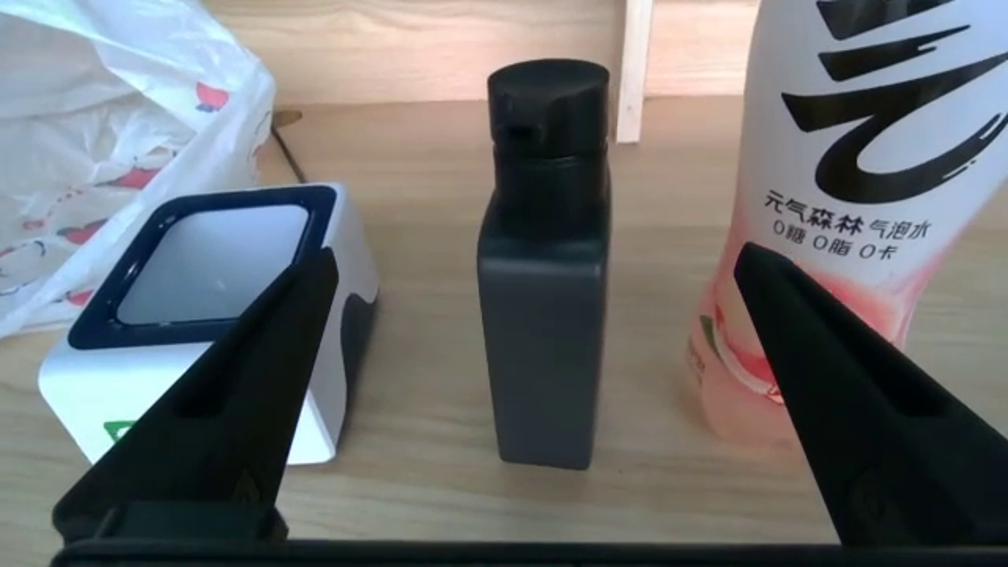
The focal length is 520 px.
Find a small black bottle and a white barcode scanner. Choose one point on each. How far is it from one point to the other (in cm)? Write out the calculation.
Small black bottle: pixel (545, 284), depth: about 13.4 cm
White barcode scanner: pixel (213, 315), depth: about 19.3 cm
Offset in the image plane: about 12.0 cm
Depth offset = 19.3 - 13.4 = 5.9 cm
Total distance = sqrt(offset in the image plane^2 + depth offset^2) = sqrt(12.0^2 + 5.9^2) = 13.4 cm
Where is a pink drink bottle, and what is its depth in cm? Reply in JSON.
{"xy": [843, 237], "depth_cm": 12.8}
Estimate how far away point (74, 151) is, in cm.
46.3
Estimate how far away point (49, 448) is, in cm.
23.0
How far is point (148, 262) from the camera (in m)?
0.220
